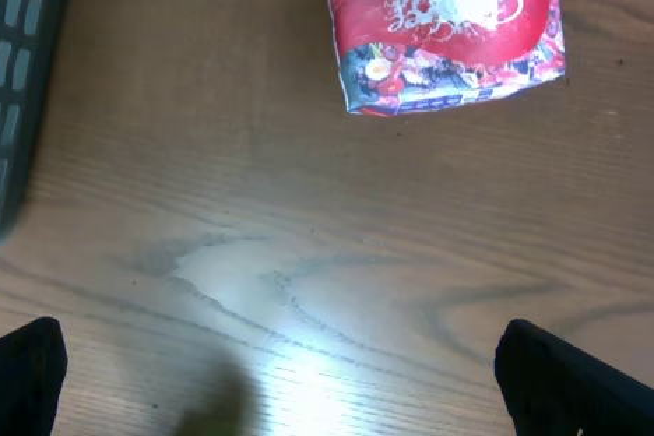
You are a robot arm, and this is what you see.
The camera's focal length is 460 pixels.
Question: How much should the claw move across and up or down to aim at the pink-red snack bag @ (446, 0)?
Answer: It needs 99 mm right and 53 mm up.

Question: find the forward offset of the pink-red snack bag from the fingertips along the tool axis
Answer: It's 212 mm.

